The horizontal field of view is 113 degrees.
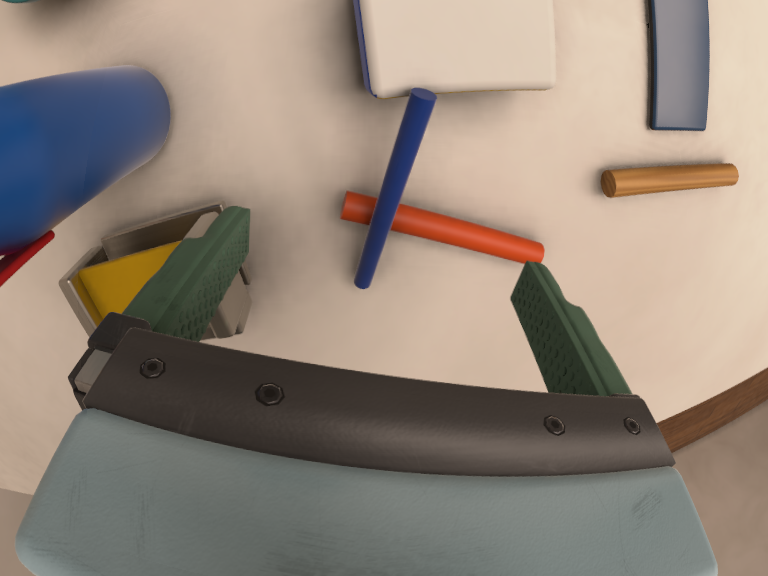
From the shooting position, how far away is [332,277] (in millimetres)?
267

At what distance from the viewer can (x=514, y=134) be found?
0.734 feet

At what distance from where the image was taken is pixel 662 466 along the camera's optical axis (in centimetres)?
5.8

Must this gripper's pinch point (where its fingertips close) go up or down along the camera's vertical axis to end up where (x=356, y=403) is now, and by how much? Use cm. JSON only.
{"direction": "down", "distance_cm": 3.2}

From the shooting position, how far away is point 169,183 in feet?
0.712

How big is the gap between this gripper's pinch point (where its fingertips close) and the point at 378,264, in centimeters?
11.3

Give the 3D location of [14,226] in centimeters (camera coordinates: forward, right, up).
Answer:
(8.8, -12.4, 2.1)

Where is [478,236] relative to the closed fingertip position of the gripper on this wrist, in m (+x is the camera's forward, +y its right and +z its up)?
(0.090, 0.058, 0.020)

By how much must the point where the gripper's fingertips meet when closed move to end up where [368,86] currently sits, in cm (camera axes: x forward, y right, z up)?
(1.1, -0.9, 8.0)

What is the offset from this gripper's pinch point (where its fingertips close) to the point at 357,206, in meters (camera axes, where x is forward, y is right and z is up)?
(0.071, -0.017, 0.034)

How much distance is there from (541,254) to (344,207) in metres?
0.137

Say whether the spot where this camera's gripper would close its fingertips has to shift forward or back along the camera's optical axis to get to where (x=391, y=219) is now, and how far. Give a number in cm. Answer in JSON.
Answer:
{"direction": "forward", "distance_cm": 6.0}

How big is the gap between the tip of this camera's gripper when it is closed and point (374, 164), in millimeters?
98

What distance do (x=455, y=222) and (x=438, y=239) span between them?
1.5cm

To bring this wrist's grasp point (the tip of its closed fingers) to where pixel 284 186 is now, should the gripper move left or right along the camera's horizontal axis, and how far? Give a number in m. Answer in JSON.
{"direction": "left", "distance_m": 0.063}

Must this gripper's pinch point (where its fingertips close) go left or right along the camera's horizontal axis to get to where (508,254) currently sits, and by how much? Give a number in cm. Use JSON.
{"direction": "right", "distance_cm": 8.1}

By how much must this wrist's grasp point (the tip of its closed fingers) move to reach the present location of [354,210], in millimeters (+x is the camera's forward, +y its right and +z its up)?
(72, -19, 32)

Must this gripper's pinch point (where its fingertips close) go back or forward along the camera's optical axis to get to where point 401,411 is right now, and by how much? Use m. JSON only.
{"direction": "back", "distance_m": 0.091}

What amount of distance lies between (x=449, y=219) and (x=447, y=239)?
0.013 metres

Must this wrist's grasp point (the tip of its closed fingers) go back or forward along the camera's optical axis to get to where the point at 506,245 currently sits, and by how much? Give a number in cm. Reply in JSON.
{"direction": "forward", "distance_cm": 9.5}
